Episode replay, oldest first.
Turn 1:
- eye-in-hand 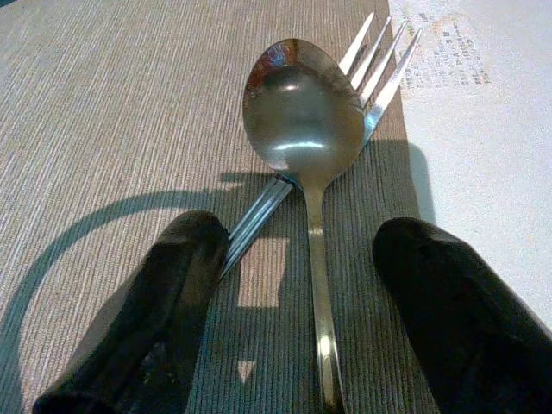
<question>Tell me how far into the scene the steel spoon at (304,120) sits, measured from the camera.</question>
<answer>That's 11 cm.</answer>
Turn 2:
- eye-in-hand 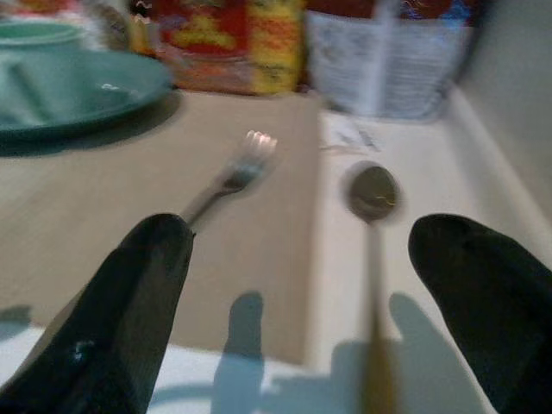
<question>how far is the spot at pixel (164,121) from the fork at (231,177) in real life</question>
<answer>Just about 13 cm.</answer>
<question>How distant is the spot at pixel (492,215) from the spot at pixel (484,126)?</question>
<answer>That's roughly 10 cm.</answer>
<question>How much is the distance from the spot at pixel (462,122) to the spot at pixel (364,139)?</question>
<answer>Looks like 9 cm.</answer>
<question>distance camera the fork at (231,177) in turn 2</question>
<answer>I'd say 27 cm.</answer>
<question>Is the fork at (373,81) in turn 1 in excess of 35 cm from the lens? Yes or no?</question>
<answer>No</answer>
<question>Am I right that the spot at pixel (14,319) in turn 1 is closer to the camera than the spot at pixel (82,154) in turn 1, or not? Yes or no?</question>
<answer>Yes</answer>
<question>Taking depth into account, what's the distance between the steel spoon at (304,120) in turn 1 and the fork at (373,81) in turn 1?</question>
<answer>Looks like 5 cm.</answer>
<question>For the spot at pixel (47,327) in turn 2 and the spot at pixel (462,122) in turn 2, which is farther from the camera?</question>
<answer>Looks like the spot at pixel (462,122) in turn 2.</answer>
